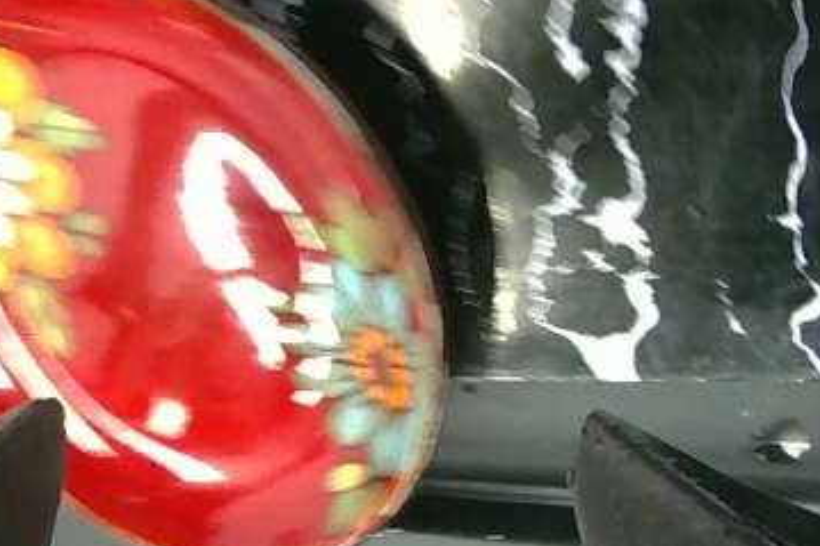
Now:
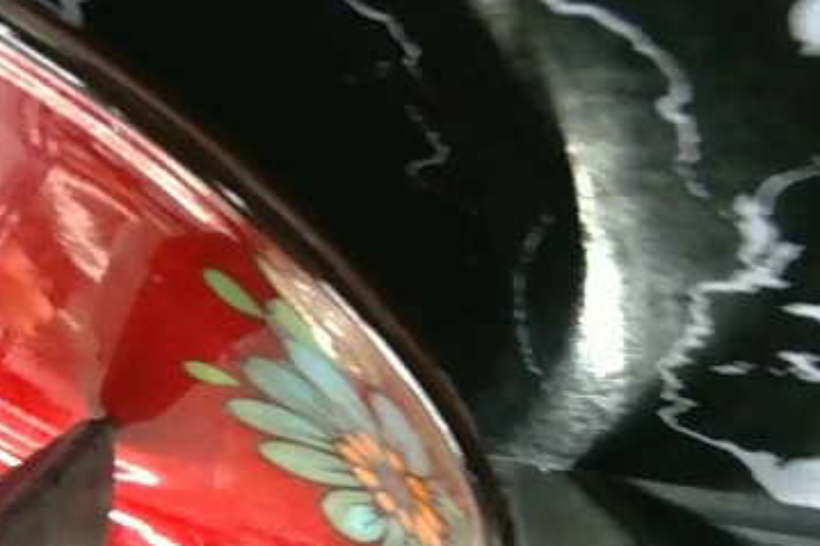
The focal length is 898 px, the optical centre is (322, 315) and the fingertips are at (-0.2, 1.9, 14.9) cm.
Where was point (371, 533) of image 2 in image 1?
[357, 436]
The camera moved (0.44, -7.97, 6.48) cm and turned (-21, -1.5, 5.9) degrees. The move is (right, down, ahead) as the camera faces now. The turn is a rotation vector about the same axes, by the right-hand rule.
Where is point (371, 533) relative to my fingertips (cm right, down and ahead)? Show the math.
Match in image 1: (357, 436)
Lens distortion: small
Corrected for the turn = (357, 436) rotated by (21, 1.5, -5.9) degrees = (377, 97)
Disparity in y = 97 − 533 = -436 px
Pixels from centre = 97 − 315 = -218 px
Depth = (focal length × move down − pixels from centre × move ahead) ÷ disparity = (898 × (-7.97) − (-218) × 6.48) ÷ (-436) = (-7157.06 − (-1412.64)) ÷ (-436) = -5744.42 ÷ (-436) = 13.2 cm
Right of the camera = (x − centre x) × depth ÷ focal length = (371 − 322) × 13.2 ÷ 898 = 0.7 cm
Down from the camera = (y − centre y) × depth ÷ focal length = (533 − 315) × 13.2 ÷ 898 = 3.2 cm
Offset = (right, down, depth) − fingertips = (0.7, 3.2, 13.2) − (-0.2, 1.9, 14.9) = (0.9, 1.3, -1.7) cm
If I closed now, would that point be between the fingertips? yes
